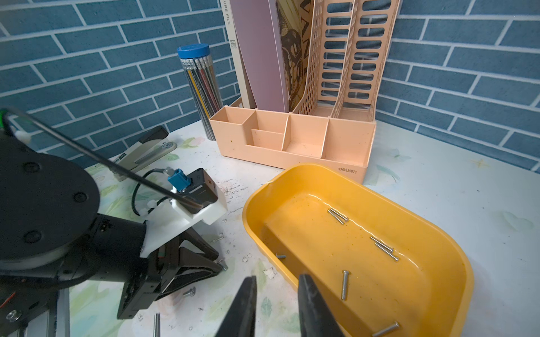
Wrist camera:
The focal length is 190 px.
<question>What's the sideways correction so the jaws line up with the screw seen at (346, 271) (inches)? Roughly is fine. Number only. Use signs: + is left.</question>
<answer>-4</answer>
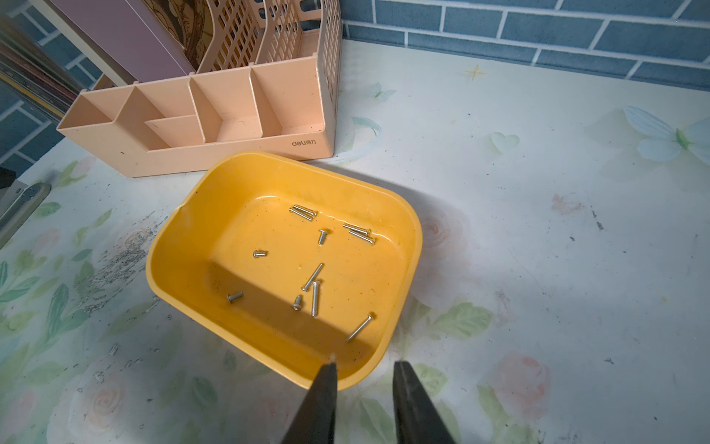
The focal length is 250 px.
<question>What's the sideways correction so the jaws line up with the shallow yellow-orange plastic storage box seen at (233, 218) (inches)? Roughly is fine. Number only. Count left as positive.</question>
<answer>+6</answer>
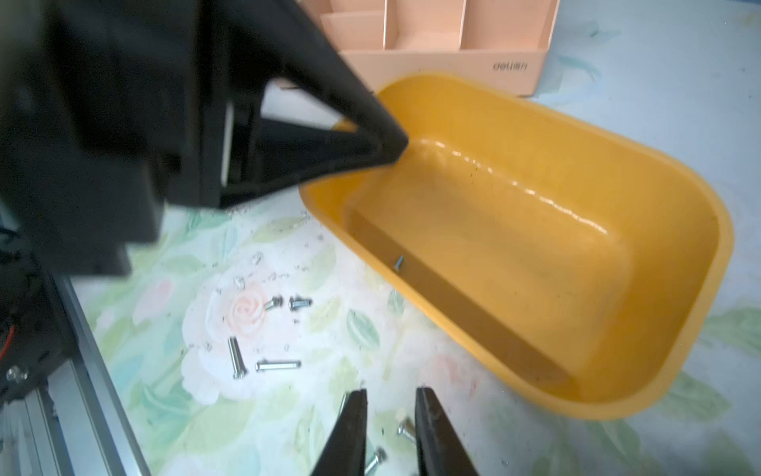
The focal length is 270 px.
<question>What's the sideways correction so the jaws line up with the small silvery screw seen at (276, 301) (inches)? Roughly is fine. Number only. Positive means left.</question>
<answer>+4</answer>
